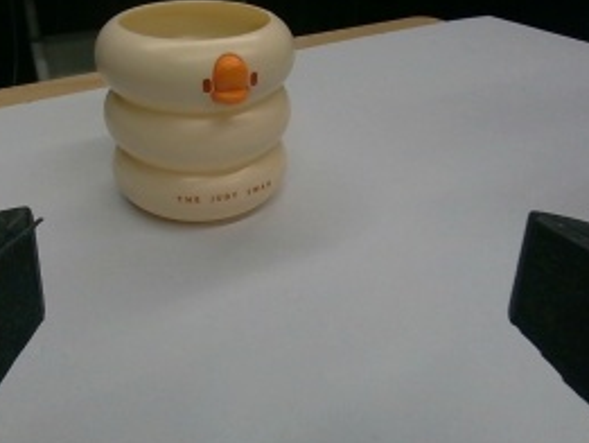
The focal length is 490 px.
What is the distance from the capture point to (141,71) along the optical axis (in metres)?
0.210

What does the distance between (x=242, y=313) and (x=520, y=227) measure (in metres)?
0.169

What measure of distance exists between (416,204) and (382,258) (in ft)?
0.196

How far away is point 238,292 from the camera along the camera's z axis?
225mm

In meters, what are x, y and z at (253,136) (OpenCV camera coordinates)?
(-0.021, -0.042, 0.241)

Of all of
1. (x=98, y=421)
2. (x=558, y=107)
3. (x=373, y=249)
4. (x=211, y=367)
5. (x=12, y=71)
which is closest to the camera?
(x=98, y=421)

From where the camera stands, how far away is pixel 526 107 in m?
0.433

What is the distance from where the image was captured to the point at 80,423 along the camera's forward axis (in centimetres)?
16.4

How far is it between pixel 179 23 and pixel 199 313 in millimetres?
165

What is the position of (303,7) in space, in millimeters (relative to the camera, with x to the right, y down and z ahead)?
(38, -1000, 2274)

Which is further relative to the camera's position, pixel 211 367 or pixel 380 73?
pixel 380 73

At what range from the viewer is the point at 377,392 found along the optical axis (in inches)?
7.53

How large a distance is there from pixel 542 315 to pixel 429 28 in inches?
23.86

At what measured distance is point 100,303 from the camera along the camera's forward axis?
8.24 inches

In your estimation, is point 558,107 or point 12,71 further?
point 12,71

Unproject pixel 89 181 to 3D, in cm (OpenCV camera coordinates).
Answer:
(-12.8, -2.4, 28.9)

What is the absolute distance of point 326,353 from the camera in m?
0.202

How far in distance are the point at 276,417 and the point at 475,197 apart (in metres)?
0.196

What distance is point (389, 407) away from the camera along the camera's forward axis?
7.32 inches

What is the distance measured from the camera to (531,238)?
0.091 metres

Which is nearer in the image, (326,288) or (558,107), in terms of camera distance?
(326,288)

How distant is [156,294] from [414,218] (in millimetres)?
151

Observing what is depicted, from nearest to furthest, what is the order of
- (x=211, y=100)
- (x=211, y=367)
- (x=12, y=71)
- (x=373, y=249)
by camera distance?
(x=211, y=367)
(x=211, y=100)
(x=373, y=249)
(x=12, y=71)
